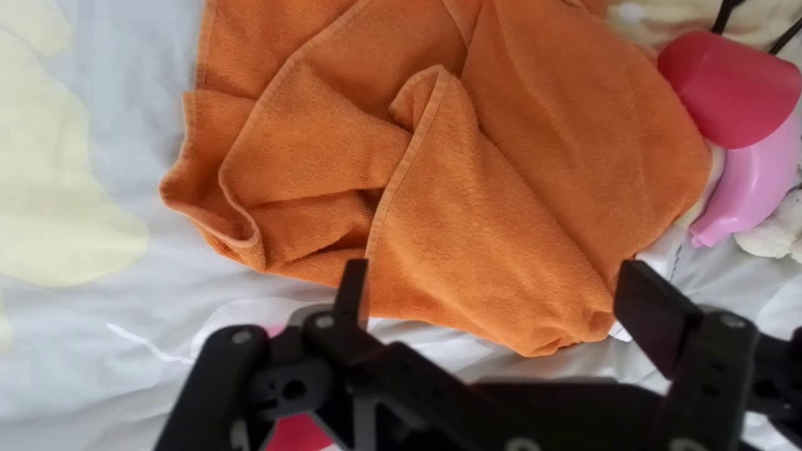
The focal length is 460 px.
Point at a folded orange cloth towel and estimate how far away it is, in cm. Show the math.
Position in the image: (438, 182)
Endpoints: (195, 86), (688, 209)
Span in the image = √((688 - 195)² + (209 - 86)²) = 508 px
True span ≈ 39.1 cm
Depth = focal length × true span / span in the image = 460 × 39.1 / 508 = 35.4 cm
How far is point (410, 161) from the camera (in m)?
0.34
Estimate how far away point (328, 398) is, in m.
0.11
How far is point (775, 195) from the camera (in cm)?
42.1
